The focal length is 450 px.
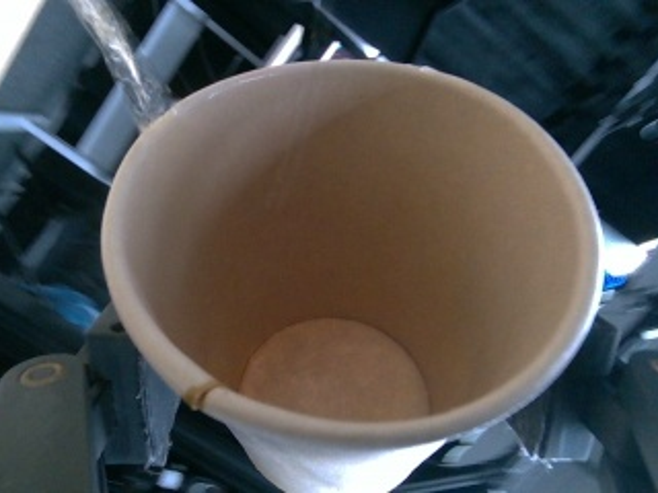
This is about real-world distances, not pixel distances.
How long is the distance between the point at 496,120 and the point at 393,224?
0.042 m

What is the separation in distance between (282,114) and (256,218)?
0.099 ft

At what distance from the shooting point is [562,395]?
0.250 ft

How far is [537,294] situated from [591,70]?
7.373ft

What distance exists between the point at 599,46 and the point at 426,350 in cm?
221.7

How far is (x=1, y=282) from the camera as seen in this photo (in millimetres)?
1183

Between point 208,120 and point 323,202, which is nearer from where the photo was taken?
point 208,120

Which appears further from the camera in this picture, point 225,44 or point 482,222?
point 225,44

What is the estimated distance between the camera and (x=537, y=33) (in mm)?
1848

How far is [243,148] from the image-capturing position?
91 mm

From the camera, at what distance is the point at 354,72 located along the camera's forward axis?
0.294ft

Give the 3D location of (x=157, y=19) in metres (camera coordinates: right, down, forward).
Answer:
(-0.695, -0.919, 1.738)

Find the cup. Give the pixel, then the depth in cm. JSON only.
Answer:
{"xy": [344, 255], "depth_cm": 13.8}

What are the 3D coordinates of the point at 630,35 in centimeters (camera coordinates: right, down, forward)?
(119.3, -84.1, 189.7)

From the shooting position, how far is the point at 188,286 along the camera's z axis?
9.0 centimetres

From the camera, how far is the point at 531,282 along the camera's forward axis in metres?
0.079

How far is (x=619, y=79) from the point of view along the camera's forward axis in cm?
196.3

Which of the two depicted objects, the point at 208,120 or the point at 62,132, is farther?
the point at 62,132
